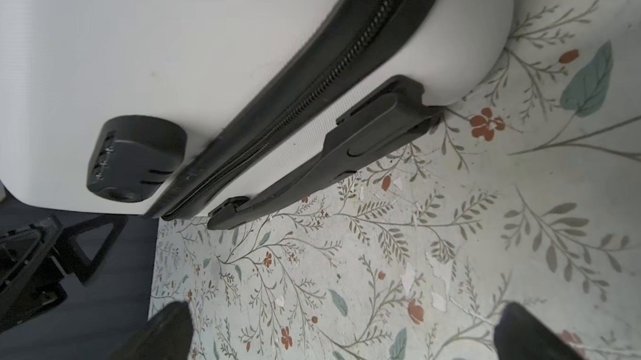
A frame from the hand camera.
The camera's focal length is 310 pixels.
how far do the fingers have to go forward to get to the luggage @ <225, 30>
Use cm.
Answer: For the fingertips to be even with the luggage @ <225, 30>, the arm must advance 4.1 centimeters.
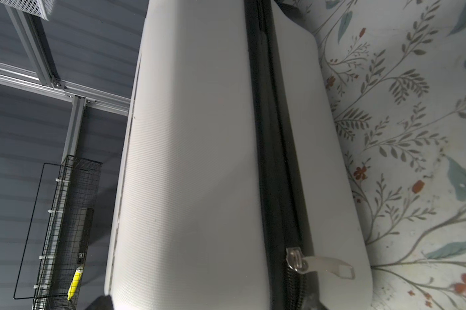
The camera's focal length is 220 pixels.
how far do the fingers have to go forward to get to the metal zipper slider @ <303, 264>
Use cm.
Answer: For the fingertips to be even with the metal zipper slider @ <303, 264>, the arm must advance 4.1 centimeters.
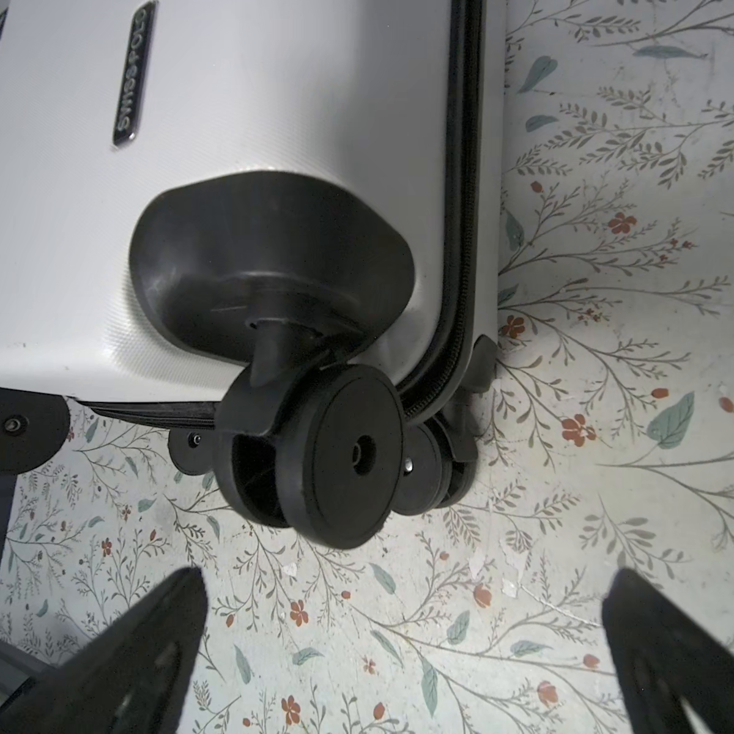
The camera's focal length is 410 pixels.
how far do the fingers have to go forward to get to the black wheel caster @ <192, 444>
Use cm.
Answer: For the fingertips to be even with the black wheel caster @ <192, 444>, the arm must advance 22.6 centimeters.
